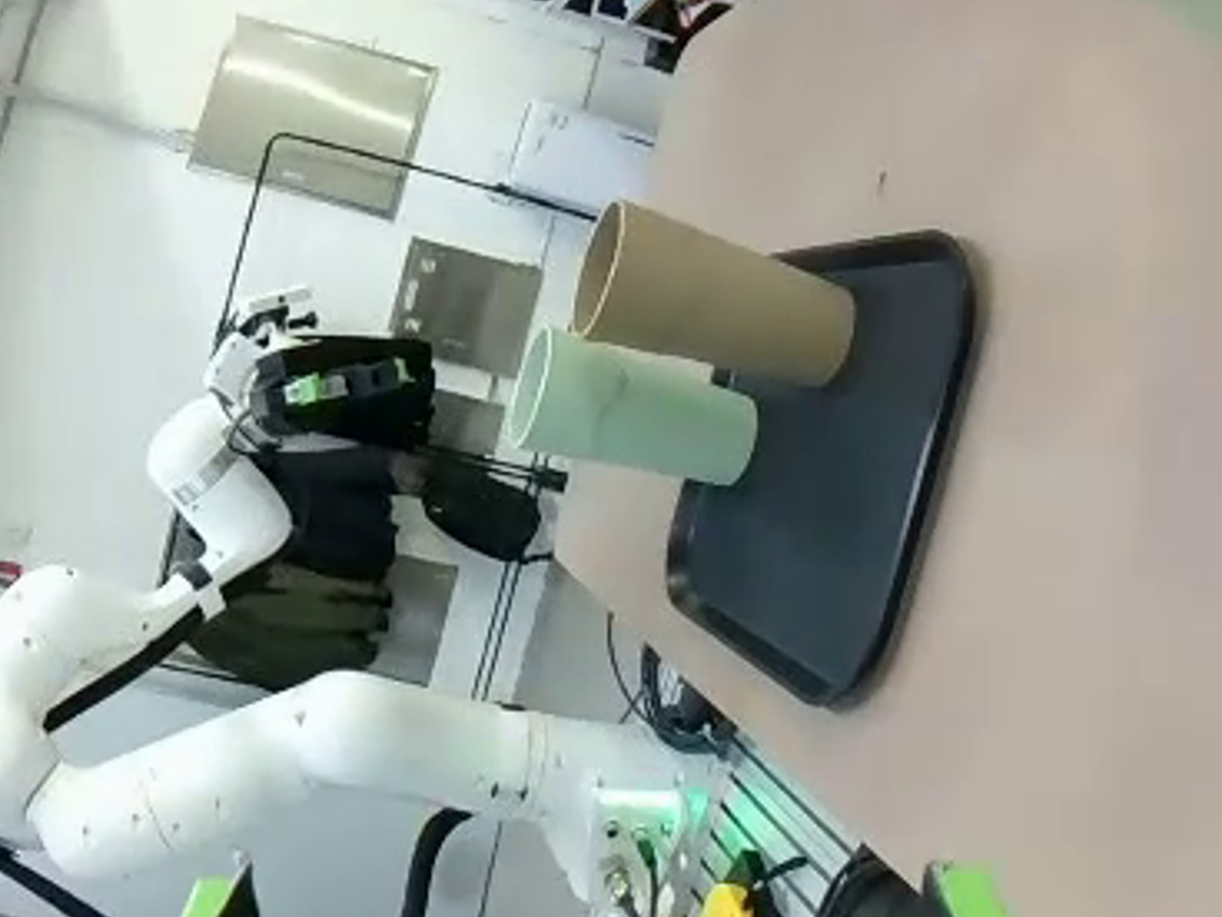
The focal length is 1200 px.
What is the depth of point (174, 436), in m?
1.225
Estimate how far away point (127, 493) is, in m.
4.311
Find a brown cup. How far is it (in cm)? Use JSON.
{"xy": [669, 287], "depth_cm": 66.4}
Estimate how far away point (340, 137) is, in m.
4.242
